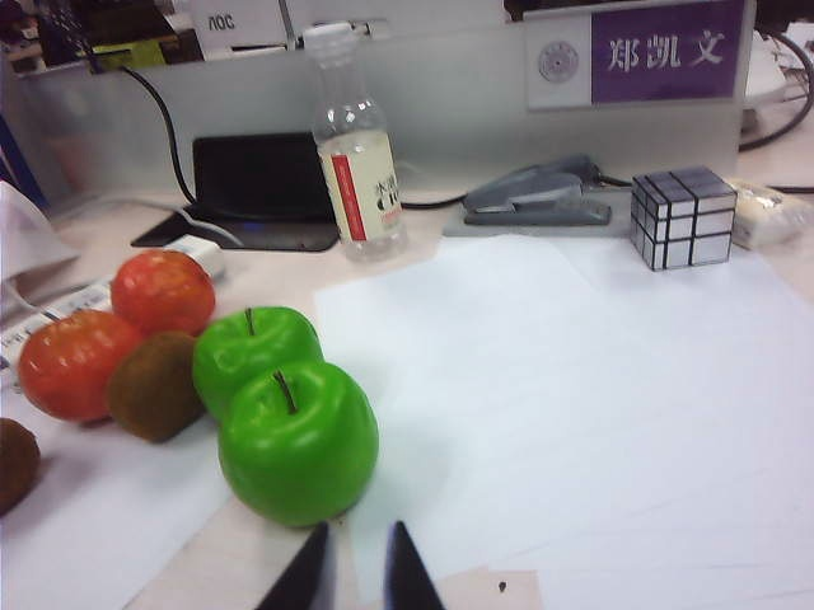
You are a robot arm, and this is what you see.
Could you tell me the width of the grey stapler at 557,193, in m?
0.053 meters

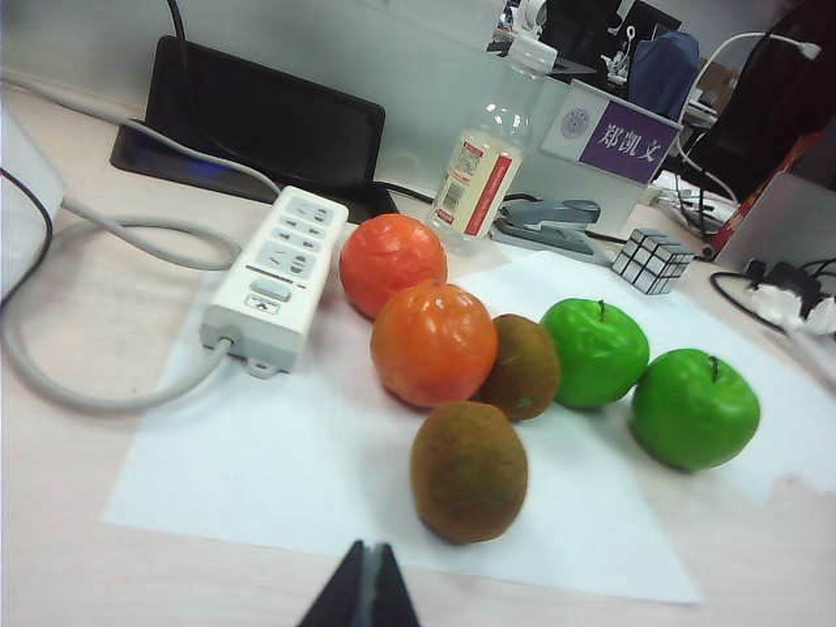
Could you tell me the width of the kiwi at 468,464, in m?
0.056 meters

